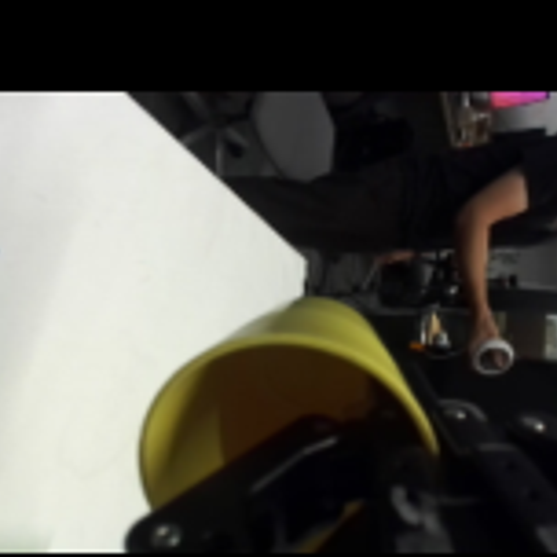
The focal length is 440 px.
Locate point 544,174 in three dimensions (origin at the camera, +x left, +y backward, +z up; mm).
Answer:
(-615, -1005, 243)

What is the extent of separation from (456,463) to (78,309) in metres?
0.345

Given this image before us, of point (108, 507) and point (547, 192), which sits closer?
point (108, 507)

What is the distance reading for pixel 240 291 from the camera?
0.565 m

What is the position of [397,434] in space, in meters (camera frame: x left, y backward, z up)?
(-0.029, -0.101, -0.037)

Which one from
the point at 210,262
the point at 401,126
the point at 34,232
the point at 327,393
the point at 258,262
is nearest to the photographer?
the point at 327,393

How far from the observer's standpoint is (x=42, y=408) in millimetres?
343

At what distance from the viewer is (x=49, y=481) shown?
0.344m

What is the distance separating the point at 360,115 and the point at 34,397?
2134mm

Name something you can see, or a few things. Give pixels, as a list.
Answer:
- yellow cup [276,397]

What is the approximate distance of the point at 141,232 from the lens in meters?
0.432

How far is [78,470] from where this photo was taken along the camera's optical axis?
36.5 cm

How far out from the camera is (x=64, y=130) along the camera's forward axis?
1.222 feet

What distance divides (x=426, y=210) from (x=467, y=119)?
1.440 m

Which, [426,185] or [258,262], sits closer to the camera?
[258,262]

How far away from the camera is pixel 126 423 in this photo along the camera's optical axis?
0.407 metres

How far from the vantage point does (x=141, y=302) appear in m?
0.428

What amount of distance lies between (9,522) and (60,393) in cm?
9.4
